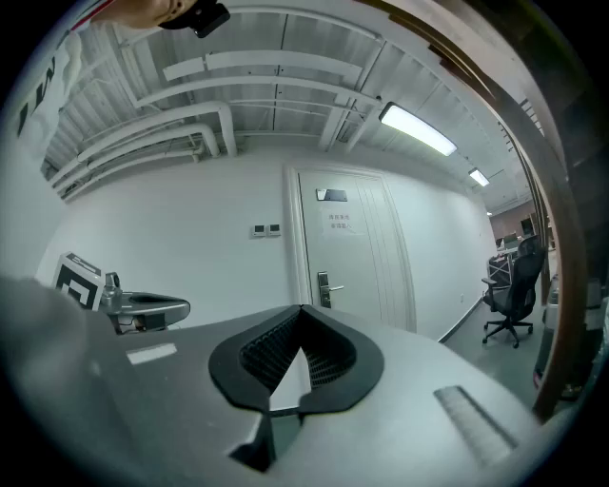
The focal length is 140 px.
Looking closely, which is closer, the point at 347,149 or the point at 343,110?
the point at 343,110

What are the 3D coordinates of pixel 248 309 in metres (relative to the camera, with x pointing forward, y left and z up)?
(0.837, 0.359, -0.448)

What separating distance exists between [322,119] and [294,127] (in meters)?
0.29

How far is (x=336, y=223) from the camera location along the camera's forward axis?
111.6 cm

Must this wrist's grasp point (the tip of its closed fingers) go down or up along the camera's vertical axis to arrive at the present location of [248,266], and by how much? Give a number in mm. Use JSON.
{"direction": "down", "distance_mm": 124}

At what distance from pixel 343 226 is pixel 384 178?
33.52 inches

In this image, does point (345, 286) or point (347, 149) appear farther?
point (347, 149)

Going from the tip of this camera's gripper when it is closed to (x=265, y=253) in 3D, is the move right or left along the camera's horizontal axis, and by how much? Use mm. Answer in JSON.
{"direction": "left", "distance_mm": 261}

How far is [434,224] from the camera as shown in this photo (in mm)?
1425

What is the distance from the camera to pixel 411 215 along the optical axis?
53.03 inches

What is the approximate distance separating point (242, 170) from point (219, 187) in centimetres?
23.7

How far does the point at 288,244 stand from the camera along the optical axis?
3.264 feet

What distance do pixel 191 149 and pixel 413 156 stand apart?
8.892 feet

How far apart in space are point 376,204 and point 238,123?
60.35 inches

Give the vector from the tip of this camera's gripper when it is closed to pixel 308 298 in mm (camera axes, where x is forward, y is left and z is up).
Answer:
(824, -35, -341)

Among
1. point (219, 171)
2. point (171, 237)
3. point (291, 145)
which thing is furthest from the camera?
point (291, 145)

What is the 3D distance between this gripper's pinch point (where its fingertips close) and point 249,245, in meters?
0.91

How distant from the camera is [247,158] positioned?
1109 millimetres

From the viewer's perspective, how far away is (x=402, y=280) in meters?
1.12

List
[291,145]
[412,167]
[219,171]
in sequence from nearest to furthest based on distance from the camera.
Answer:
[219,171], [291,145], [412,167]

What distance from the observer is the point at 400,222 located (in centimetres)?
126.5

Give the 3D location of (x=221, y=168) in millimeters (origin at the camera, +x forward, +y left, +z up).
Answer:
(1036, 701, 600)

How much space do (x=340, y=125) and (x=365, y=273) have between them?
1.25 m

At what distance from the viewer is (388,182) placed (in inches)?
54.91

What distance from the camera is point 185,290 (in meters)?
0.77

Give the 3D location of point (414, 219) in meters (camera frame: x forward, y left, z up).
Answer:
(1.345, -1.205, 0.229)

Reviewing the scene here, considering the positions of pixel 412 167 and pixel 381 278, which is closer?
pixel 381 278
